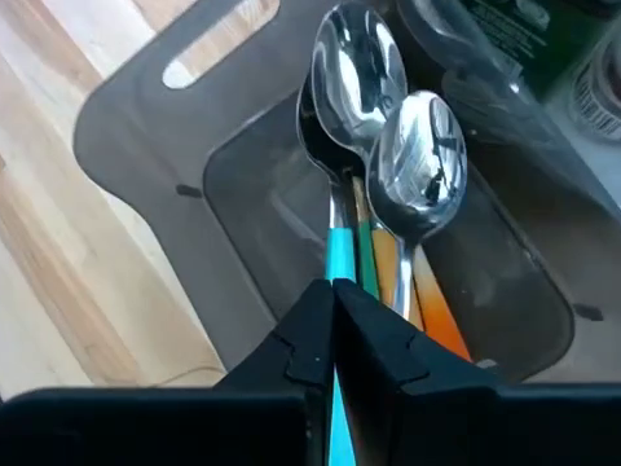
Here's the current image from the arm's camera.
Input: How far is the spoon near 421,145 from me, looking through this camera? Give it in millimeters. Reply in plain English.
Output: The camera sees the spoon near 421,145 at a depth of 153 mm.
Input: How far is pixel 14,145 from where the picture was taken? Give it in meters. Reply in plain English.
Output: Pixel 14,145 is at a depth of 0.275 m.
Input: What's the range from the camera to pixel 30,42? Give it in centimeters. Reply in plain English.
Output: Pixel 30,42 is at a depth of 27.7 cm.
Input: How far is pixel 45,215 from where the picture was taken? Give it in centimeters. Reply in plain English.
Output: The distance from the camera to pixel 45,215 is 26.6 cm.
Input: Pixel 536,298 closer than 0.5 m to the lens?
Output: Yes.
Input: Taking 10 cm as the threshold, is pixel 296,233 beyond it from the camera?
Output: Yes.
